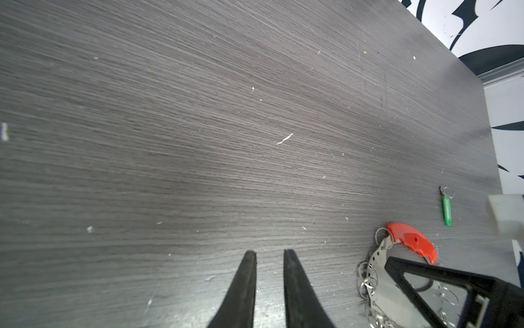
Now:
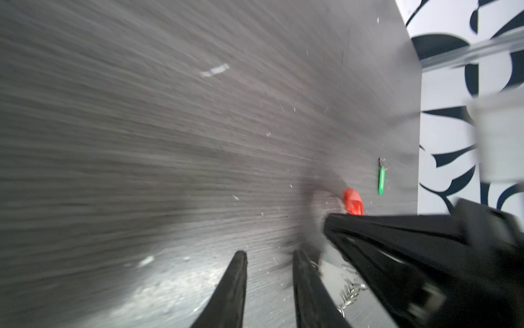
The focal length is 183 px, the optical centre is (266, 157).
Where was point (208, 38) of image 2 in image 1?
[279, 119]
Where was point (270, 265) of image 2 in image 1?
[335, 288]
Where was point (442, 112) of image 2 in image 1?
[518, 126]
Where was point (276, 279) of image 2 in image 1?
[342, 302]
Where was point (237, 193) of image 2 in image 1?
[305, 224]
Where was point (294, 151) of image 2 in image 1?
[347, 188]
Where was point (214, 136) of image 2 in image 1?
[287, 183]
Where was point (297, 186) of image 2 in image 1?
[352, 218]
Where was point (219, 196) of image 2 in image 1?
[293, 227]
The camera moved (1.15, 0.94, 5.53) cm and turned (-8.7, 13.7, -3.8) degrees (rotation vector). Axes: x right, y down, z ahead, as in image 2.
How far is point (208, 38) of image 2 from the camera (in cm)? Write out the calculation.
In image 1: (279, 119)
Lens distortion: small, but non-square pixels can throw off triangulation
Depth ≈ 12.2 cm
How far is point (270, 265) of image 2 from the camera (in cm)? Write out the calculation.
In image 1: (335, 288)
Lens distortion: small, but non-square pixels can throw off triangulation
Depth ≈ 15.9 cm
